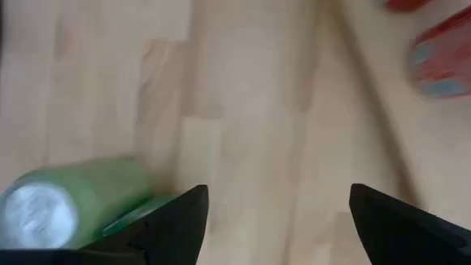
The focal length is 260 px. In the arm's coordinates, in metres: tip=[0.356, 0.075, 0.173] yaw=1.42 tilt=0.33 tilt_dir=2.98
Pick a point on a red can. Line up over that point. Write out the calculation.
Red can: pixel (466, 51)
Going straight down, the gripper lands at: (268, 159)
Gap right in the picture ≈ 0.128 m
Gap up in the picture ≈ 0.080 m
Picture right, in the arm's axes = (cos(yaw), sin(yaw)) = (cos(1.42), sin(1.42)) = (0.150, 0.989)
Picture up, in the arm's axes = (-sin(yaw), cos(yaw)) = (-0.989, 0.150)
Move = gap right × picture right + gap up × picture up = 0.128 × (0.150, 0.989) + 0.080 × (-0.989, 0.150) = (-0.060, 0.139) m
Target = tip + move = (0.356, 0.075) + (-0.060, 0.139) = (0.296, 0.214) m
Length of the move = √((-0.060)² + 0.139²) = 0.151 m
Lined up before the move (within 0.02 m)? 0.151 ≥ 0.02, so no
